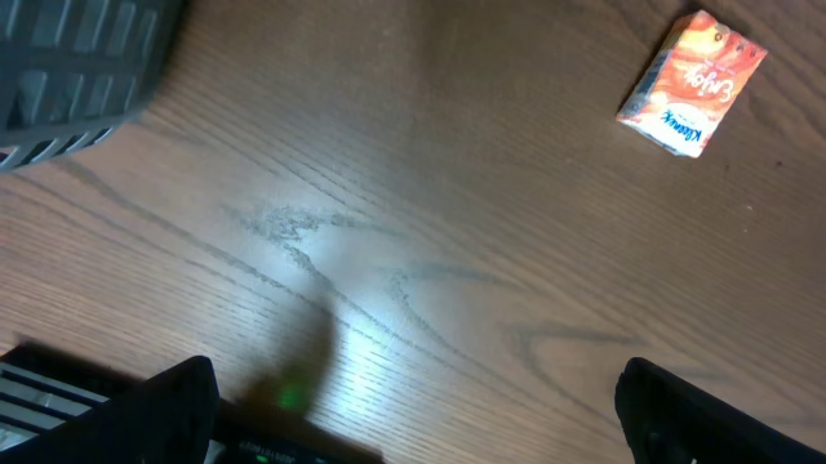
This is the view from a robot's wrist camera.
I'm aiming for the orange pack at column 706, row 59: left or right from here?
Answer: right
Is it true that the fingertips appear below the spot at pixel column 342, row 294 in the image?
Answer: yes
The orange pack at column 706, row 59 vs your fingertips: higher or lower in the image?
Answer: higher
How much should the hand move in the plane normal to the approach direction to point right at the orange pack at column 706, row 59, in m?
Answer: 0.177 right and 0.055 up
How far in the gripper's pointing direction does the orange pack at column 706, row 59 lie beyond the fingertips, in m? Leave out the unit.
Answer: 0.202
